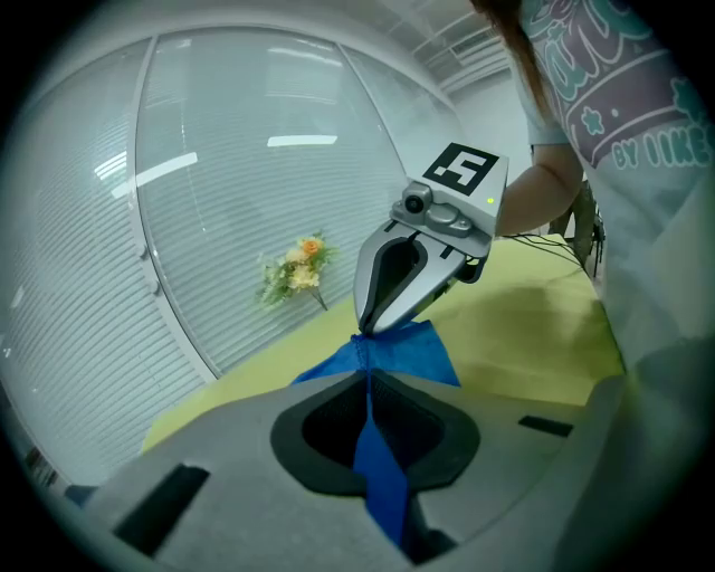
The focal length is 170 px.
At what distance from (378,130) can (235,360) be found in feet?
3.784

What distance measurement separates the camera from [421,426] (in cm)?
6.1

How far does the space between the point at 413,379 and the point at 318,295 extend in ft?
1.511

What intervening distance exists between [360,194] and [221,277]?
1.851 ft

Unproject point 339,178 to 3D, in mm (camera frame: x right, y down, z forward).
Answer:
(-89, -408, 571)

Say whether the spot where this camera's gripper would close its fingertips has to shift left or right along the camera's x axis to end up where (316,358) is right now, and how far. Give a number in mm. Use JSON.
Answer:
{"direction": "left", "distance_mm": 95}

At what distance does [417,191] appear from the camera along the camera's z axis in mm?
132

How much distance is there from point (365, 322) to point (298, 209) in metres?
0.489

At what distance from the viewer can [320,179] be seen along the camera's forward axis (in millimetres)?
525

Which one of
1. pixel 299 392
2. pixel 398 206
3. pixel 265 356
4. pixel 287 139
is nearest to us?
pixel 299 392

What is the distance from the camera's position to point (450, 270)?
128mm

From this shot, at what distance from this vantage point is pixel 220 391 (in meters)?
0.270

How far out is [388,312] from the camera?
0.424 feet

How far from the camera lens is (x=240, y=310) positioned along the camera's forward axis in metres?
0.395

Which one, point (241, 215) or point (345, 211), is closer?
point (241, 215)

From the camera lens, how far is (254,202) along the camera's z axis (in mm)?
404

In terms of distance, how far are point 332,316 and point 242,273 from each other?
27.4 centimetres

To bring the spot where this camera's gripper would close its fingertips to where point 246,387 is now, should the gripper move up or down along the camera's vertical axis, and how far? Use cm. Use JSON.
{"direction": "down", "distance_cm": 15.0}

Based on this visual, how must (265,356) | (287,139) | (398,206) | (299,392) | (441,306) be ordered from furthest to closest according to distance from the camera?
1. (287,139)
2. (265,356)
3. (441,306)
4. (398,206)
5. (299,392)

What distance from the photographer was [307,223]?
50.7cm

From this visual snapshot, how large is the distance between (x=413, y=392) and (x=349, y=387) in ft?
0.112

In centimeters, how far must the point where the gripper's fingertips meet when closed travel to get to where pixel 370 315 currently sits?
4.0

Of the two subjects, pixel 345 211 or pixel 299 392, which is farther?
pixel 345 211

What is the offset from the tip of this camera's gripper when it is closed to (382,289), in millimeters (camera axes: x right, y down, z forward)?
(11, -50, 46)

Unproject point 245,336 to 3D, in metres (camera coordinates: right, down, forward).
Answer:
(-0.325, 0.141, 0.402)

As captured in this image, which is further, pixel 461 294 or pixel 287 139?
pixel 287 139

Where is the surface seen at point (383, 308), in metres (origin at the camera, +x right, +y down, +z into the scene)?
(0.017, 0.018, 0.131)
